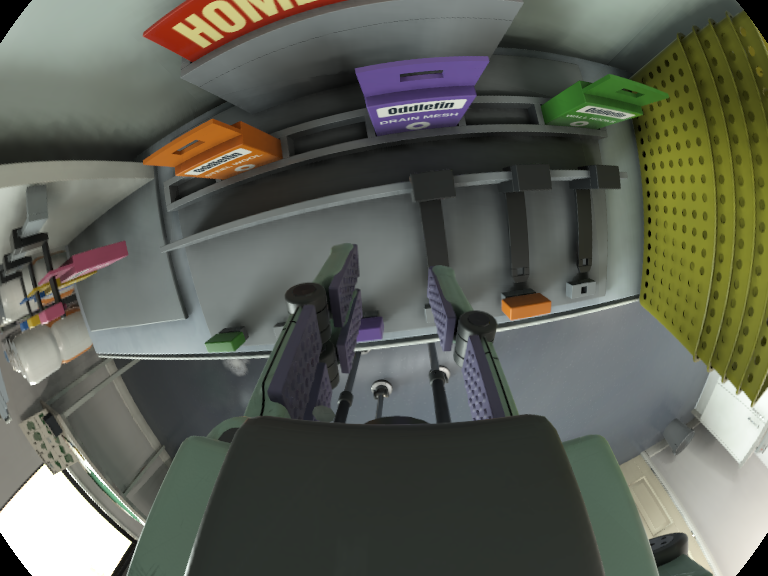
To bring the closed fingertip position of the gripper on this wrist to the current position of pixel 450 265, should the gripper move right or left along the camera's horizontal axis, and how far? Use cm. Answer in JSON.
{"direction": "right", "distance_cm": 5.4}

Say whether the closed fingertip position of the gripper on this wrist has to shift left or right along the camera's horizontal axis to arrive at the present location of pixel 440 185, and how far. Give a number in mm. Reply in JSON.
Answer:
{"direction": "right", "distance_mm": 32}

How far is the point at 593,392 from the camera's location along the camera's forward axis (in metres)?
1.185

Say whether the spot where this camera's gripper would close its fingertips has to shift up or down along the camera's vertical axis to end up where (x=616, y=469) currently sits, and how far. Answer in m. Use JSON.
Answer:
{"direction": "down", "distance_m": 0.027}

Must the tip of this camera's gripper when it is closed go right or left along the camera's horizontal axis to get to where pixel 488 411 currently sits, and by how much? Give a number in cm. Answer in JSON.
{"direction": "right", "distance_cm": 2.3}

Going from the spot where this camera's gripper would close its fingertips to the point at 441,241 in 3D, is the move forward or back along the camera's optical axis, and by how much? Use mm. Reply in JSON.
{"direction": "forward", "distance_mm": 86}

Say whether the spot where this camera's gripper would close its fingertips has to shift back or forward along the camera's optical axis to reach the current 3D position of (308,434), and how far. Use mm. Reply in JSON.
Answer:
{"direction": "back", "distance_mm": 112}

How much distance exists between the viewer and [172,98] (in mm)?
164

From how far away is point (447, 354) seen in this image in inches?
45.53

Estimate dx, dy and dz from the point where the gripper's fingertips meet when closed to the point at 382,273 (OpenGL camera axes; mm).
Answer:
(-6, 18, -111)

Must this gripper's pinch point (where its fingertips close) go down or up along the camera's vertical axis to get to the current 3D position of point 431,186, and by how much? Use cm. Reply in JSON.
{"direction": "up", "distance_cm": 7.1}

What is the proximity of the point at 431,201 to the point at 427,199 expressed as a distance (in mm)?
41

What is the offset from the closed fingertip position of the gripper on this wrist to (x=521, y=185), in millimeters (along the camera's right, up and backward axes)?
(90, 76, -31)

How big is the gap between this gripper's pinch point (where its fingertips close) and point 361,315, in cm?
3.1

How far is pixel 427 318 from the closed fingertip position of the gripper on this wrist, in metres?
0.115

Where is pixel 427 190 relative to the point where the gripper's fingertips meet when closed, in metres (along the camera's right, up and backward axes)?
(0.023, 0.069, -0.037)

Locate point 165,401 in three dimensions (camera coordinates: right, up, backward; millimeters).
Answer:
(-1611, -837, -1447)

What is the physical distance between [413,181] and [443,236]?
0.207ft

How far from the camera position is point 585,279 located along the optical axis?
0.229 meters
